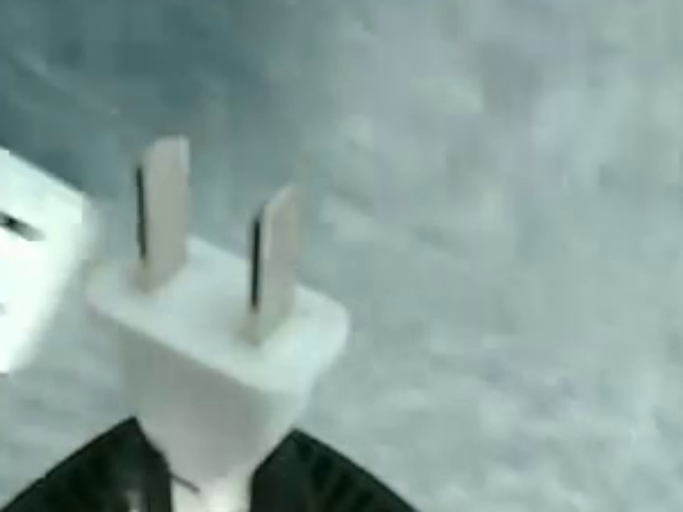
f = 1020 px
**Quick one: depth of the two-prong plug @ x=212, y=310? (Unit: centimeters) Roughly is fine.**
around 12 centimeters

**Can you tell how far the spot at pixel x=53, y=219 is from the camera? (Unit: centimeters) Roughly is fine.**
around 15 centimeters

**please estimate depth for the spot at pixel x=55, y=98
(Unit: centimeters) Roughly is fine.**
around 16 centimeters

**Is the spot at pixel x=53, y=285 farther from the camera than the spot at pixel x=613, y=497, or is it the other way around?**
the spot at pixel x=613, y=497

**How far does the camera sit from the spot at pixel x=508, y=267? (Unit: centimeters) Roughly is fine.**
around 18 centimeters

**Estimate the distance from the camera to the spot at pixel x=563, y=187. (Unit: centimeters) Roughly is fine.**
around 18 centimeters

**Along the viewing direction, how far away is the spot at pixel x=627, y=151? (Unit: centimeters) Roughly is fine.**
around 18 centimeters

